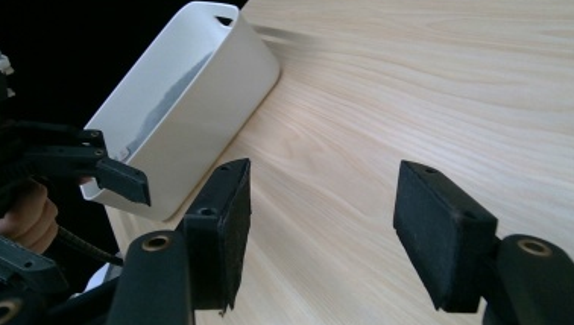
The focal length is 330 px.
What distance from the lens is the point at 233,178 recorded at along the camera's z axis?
0.289 feet

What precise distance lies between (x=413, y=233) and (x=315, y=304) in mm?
189

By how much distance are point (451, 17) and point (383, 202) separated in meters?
0.19

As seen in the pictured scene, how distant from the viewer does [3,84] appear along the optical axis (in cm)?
20.7

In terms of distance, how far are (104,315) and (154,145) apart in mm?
311

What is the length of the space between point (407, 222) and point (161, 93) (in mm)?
504

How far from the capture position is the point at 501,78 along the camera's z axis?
25.1 cm

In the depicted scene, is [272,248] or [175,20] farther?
[175,20]

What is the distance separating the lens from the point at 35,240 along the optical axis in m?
0.25

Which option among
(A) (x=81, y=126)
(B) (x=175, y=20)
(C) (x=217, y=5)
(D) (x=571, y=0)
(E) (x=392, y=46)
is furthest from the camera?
(A) (x=81, y=126)

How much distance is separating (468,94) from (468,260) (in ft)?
0.76

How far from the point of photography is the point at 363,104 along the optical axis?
0.32 m

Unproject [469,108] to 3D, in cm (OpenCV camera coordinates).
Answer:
(14.4, -4.2, 25.5)

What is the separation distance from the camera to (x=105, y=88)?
3.401 feet

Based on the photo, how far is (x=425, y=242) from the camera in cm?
8.3

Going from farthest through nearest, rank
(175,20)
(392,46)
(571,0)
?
1. (175,20)
2. (392,46)
3. (571,0)

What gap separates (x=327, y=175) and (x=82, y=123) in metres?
1.01

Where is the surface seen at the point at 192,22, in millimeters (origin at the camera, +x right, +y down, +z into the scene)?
(-144, -214, 500)

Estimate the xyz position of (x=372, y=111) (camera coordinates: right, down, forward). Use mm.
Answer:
(81, -48, 312)

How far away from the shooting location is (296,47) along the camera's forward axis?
17.32 inches

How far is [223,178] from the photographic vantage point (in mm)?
88

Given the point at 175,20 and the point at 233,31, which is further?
the point at 175,20

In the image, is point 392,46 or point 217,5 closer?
point 392,46
